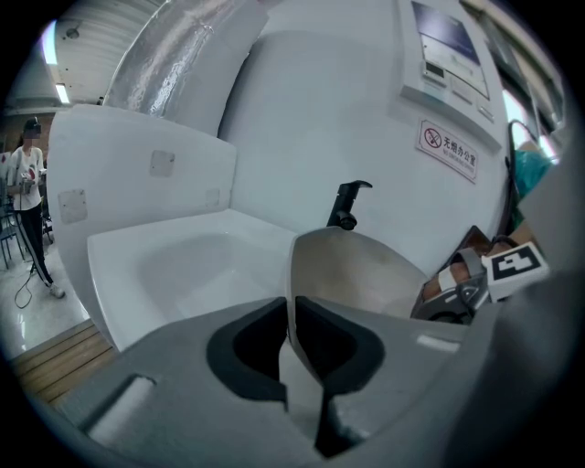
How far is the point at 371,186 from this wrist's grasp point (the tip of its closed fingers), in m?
0.212

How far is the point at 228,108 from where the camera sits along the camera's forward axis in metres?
0.416

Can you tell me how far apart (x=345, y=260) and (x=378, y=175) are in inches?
10.88

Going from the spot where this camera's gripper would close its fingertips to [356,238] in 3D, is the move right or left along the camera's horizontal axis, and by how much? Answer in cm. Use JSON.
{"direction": "right", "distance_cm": 11.1}

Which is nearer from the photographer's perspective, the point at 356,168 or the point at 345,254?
the point at 345,254

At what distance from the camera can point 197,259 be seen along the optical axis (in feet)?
0.788

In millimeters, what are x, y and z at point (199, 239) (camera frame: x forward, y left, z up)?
(255, 188, -17)

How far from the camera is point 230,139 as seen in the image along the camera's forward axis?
1.438 ft

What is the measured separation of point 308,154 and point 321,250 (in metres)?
0.312

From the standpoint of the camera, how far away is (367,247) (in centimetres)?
24.2

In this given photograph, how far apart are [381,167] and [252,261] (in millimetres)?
424

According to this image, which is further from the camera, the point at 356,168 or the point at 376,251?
the point at 356,168

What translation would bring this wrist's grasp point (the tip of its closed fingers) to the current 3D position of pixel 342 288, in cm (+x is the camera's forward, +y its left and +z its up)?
(11.4, -8.3, -4.8)

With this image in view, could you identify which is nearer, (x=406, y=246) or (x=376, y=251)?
(x=376, y=251)

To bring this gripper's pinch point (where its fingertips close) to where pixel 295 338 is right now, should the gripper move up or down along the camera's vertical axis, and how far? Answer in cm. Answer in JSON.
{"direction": "down", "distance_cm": 3.1}

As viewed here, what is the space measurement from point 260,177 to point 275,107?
254mm

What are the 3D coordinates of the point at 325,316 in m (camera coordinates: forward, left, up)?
(0.073, -0.021, -0.051)

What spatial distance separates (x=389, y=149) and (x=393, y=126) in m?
0.077

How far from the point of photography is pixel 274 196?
434mm

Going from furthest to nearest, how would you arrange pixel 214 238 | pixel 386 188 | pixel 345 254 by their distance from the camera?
pixel 386 188 → pixel 214 238 → pixel 345 254

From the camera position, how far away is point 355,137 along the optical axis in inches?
13.02

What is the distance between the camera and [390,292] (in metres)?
0.214

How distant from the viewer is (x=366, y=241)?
24.2 centimetres

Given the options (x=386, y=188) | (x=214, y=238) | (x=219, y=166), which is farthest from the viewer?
(x=219, y=166)

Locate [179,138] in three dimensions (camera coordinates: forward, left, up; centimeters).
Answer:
(24.3, 27.0, 22.5)

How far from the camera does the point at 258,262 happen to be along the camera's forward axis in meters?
0.306

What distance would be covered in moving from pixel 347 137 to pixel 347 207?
228mm
